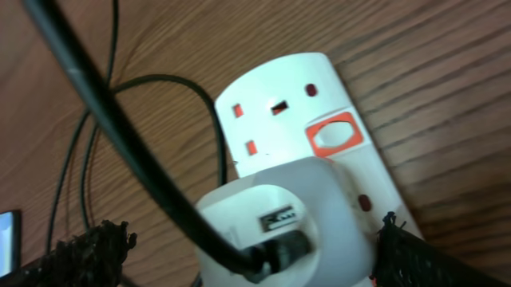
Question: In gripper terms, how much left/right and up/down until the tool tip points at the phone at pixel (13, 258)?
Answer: 0.287 m left / 0.183 m down

